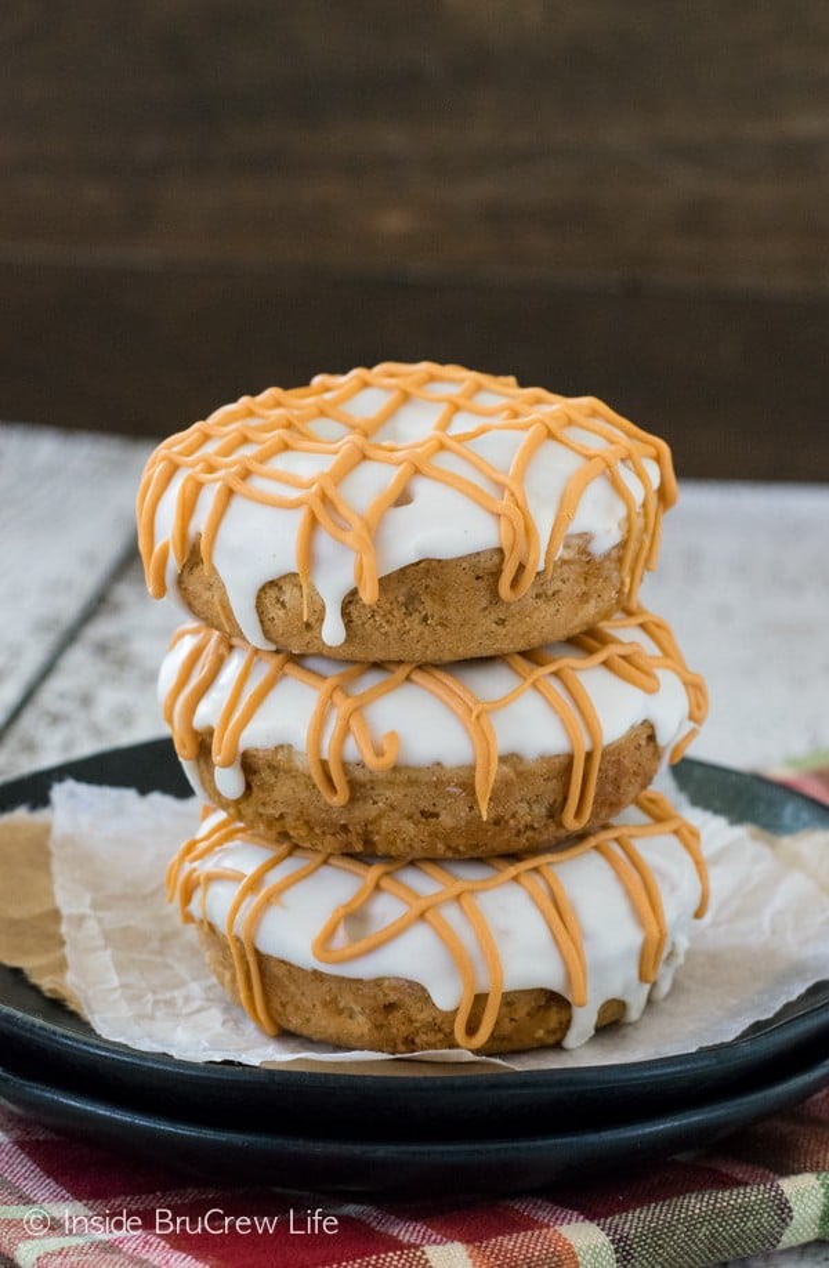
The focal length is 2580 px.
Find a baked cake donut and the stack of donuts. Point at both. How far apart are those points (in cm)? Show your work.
Baked cake donut: at (429, 738), depth ≈ 37.2 cm
Stack of donuts: at (426, 710), depth ≈ 37.3 cm
Difference in the image plane ≈ 0.4 cm
Depth difference = 37.3 − 37.2 = 0.1 cm
Straight-line distance = √(difference in the image plane² + depth difference²) = √(0.4² + 0.1²) = 0.4 cm
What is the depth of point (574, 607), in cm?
37.7
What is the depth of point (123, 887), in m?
0.434
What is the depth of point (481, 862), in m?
0.387
